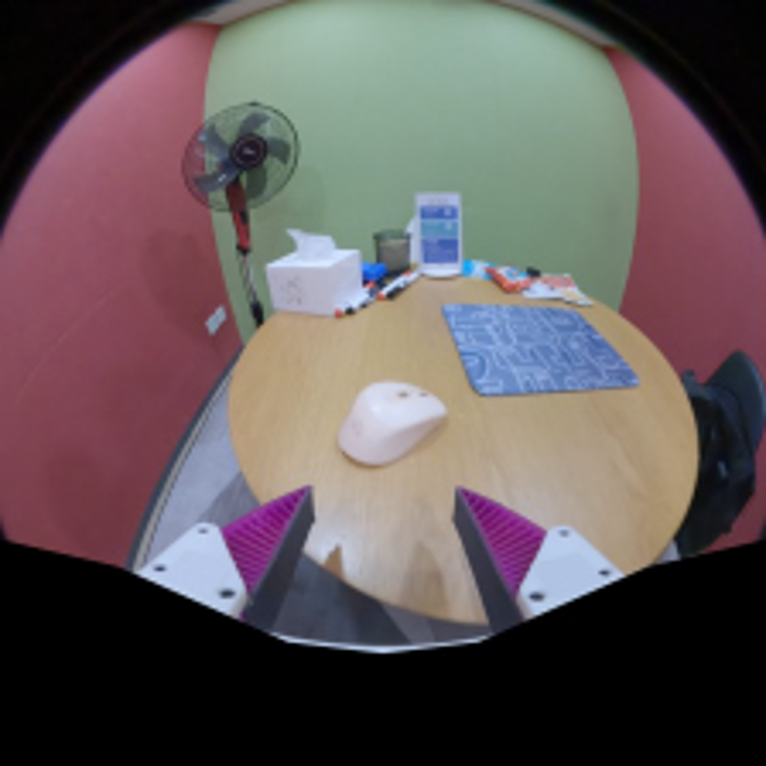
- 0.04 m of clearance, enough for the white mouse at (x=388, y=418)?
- no
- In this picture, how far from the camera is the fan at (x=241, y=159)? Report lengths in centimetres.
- Around 67.1 cm.
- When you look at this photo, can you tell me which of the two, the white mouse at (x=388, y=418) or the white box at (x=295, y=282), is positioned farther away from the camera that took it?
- That would be the white box.
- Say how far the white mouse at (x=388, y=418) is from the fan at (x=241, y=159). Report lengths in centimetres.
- About 97.4 cm apart.
